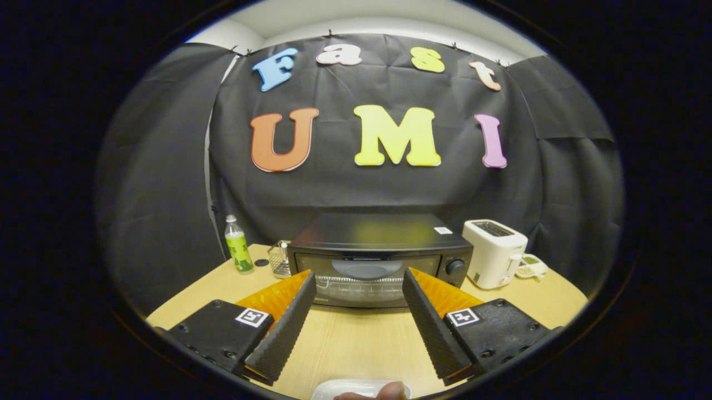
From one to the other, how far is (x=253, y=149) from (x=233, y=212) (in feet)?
1.123

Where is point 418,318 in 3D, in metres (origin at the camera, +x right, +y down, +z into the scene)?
(0.039, 0.086, 0.096)

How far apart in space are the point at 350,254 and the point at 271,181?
55.8 centimetres

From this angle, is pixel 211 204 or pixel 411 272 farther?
pixel 211 204

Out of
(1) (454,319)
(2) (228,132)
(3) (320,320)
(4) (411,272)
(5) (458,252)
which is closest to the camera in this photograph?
(1) (454,319)

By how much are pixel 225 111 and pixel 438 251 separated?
3.555 ft

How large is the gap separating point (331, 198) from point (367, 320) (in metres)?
0.494

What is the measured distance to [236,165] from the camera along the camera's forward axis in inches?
25.77

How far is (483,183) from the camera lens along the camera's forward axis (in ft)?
2.205

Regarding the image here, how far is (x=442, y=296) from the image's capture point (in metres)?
0.095

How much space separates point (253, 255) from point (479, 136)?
3.647 feet

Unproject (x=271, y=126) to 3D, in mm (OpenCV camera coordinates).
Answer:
(-390, -407, 652)

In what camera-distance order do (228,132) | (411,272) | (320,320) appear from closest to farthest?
(411,272)
(320,320)
(228,132)

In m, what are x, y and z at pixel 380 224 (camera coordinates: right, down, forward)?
(0.045, 0.043, 0.404)

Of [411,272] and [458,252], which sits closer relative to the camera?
[411,272]

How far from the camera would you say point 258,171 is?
2.188 ft

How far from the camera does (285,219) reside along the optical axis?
2.256ft

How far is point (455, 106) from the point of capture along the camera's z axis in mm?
641

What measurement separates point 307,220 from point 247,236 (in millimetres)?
330

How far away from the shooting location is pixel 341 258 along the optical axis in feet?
0.937

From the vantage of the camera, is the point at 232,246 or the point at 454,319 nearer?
the point at 454,319

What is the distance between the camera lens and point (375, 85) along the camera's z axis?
64.3 cm

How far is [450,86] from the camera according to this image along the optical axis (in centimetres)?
62.4
